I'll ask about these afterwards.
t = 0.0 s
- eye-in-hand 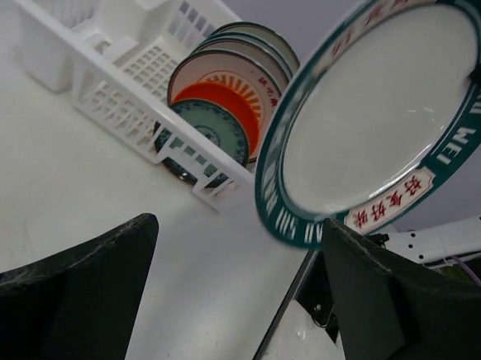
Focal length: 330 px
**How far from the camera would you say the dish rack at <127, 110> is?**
Around 20.0 in

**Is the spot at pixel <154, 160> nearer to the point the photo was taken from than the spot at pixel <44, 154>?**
No

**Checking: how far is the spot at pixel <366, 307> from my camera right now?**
Around 3.5 in

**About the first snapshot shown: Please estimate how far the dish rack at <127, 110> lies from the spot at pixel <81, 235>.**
Around 8.0 in

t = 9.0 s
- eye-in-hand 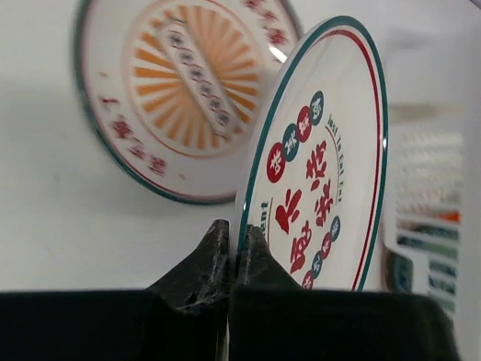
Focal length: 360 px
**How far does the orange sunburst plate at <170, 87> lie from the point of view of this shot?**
Around 10.3 in

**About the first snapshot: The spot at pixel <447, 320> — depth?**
Around 2.0 in

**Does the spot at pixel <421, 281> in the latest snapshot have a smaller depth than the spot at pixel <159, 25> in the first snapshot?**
Yes

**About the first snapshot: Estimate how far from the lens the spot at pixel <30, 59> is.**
Around 17.4 in

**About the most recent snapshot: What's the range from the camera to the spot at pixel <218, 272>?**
Around 3.6 in

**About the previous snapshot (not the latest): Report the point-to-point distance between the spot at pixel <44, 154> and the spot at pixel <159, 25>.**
Around 12.7 in

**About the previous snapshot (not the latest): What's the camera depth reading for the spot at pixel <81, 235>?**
Around 16.4 in

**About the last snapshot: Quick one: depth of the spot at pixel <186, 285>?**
Around 3.2 in

